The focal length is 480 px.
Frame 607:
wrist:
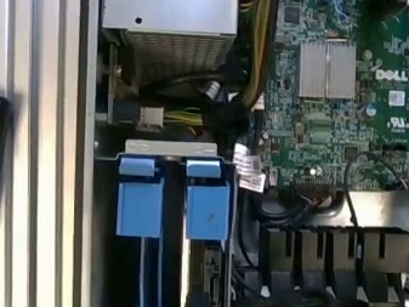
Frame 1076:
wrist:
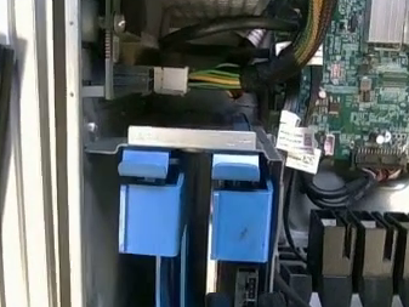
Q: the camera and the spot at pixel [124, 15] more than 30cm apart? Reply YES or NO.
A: NO
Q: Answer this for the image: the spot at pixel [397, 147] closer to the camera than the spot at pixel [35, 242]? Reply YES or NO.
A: YES
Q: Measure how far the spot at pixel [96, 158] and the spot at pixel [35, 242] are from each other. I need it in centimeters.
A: 21.3cm
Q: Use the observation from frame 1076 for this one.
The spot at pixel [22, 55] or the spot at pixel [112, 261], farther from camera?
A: the spot at pixel [22, 55]
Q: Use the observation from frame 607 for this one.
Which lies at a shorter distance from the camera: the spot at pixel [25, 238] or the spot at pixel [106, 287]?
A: the spot at pixel [106, 287]
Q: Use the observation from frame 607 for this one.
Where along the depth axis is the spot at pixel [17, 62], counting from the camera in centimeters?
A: 38.9cm
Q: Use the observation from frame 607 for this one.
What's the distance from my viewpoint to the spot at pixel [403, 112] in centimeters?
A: 38.3cm
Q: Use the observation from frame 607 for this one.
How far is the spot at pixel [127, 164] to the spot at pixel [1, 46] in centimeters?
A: 22.3cm
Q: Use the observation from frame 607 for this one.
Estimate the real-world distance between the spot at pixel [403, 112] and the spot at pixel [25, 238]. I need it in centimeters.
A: 32.4cm
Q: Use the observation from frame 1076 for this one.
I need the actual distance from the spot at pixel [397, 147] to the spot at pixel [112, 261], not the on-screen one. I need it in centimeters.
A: 19.3cm
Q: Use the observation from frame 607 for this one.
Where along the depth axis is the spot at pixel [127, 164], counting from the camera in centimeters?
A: 22.9cm
